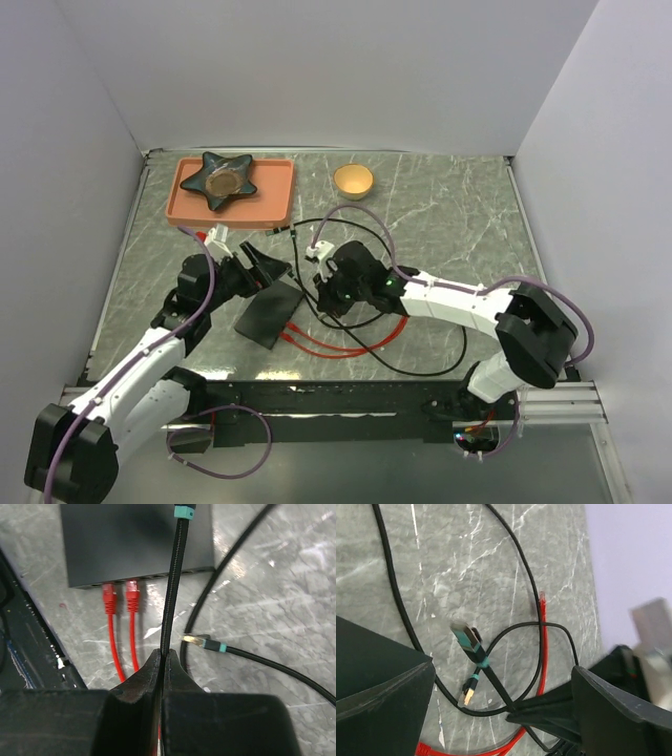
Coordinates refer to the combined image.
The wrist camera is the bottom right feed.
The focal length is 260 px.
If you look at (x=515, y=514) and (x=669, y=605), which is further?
(x=515, y=514)

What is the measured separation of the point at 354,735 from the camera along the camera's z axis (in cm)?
7.7

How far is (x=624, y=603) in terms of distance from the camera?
0.751 meters

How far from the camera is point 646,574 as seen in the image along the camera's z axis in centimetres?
70.8

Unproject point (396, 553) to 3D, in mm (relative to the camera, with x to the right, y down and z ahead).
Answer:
(-113, -79, 272)

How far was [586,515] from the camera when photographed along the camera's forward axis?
2.521 ft

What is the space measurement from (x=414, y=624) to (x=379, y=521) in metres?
0.107

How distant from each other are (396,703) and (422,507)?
10.65 inches

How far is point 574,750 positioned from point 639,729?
502mm

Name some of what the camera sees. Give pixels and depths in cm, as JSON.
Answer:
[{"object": "plug", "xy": [463, 635], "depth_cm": 17.6}]

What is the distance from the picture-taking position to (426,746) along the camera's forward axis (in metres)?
0.254

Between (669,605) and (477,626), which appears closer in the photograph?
(669,605)

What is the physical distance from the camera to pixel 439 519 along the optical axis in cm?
32.2

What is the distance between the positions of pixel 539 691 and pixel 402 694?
36.3 cm

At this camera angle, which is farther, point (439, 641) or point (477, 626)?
point (477, 626)

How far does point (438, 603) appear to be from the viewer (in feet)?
1.004

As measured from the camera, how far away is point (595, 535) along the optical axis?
791 millimetres

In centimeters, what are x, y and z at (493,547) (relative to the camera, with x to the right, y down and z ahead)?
(-1.6, -12.7, 39.9)
